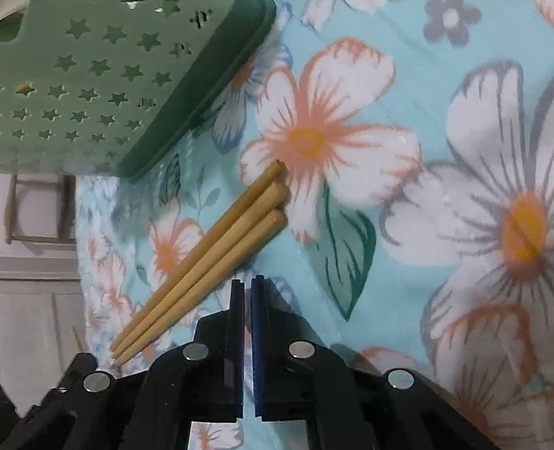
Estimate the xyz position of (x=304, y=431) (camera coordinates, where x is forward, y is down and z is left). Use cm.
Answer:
(9.9, 7.5, -1.2)

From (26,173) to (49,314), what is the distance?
176.2cm

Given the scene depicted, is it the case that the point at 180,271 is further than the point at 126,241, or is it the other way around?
the point at 126,241

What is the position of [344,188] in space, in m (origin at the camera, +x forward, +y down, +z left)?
(0.094, -0.011, -0.020)

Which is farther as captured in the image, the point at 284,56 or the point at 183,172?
the point at 183,172

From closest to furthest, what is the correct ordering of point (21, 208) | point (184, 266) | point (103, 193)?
point (184, 266) → point (103, 193) → point (21, 208)

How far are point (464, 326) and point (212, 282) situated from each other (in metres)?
0.102

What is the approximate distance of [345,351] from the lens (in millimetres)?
92

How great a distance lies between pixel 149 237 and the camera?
0.192m

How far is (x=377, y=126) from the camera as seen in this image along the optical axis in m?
0.086

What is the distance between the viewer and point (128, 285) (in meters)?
0.218

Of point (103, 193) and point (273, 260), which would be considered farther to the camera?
point (103, 193)

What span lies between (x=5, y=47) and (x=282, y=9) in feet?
0.387

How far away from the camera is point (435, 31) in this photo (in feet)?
0.226

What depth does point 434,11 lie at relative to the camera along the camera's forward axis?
6.8 cm

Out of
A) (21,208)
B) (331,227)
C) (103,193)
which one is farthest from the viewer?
(21,208)

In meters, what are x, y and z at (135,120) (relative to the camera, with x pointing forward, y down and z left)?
(0.159, -0.058, 0.078)

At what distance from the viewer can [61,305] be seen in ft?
4.941

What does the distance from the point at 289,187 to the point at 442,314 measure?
66 millimetres

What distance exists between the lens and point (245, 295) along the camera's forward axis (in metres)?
0.114

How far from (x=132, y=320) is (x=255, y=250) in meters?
0.135

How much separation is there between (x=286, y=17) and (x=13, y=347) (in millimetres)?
1934

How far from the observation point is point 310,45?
10.4 cm
